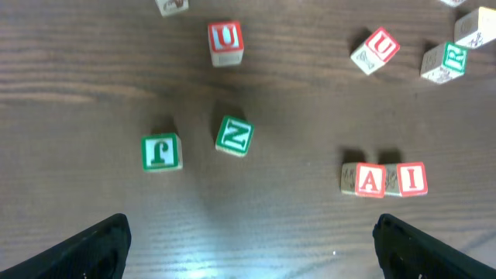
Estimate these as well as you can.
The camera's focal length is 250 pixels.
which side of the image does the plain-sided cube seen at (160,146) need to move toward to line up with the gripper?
Right
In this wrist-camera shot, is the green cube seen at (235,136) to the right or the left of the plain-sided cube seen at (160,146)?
Right
